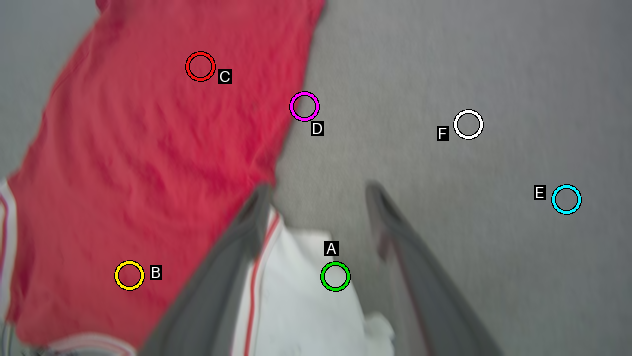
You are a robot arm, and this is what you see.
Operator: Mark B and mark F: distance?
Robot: 13.5 inches.
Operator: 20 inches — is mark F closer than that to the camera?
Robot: Yes.
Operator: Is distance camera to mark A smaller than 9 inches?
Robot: Yes.
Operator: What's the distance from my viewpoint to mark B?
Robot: 8.7 inches.
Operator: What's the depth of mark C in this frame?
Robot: 10.5 inches.
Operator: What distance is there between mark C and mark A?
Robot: 10.2 inches.
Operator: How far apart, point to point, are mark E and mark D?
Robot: 9.2 inches.
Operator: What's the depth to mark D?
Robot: 9.2 inches.
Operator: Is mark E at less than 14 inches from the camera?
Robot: Yes.
